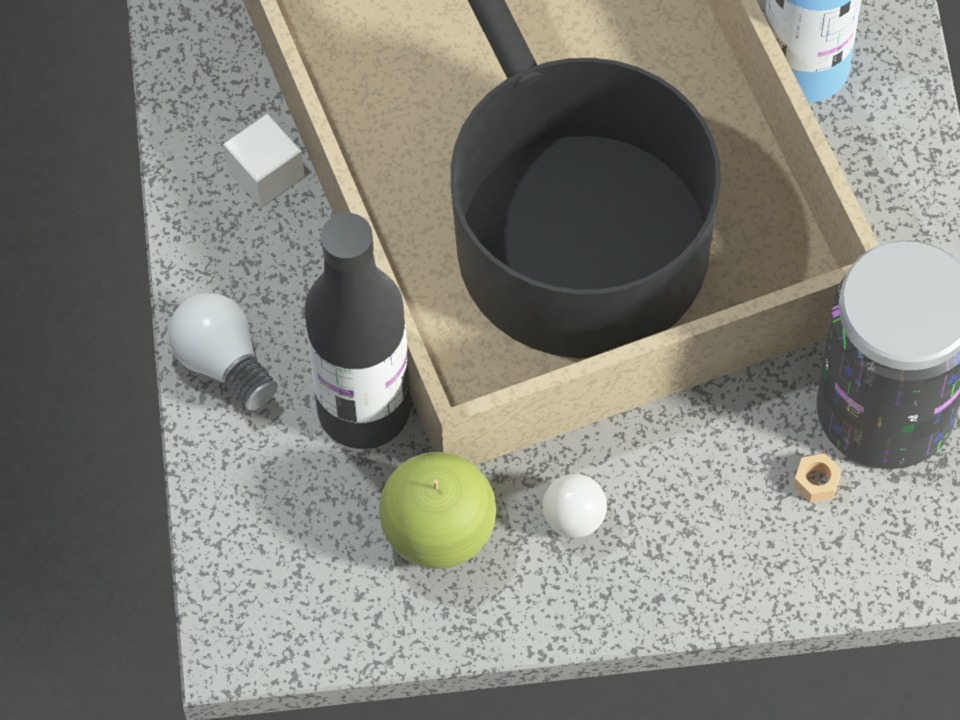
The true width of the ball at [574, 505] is 4 cm.
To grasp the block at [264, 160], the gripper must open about 5 cm.
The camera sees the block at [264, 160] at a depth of 226 cm.
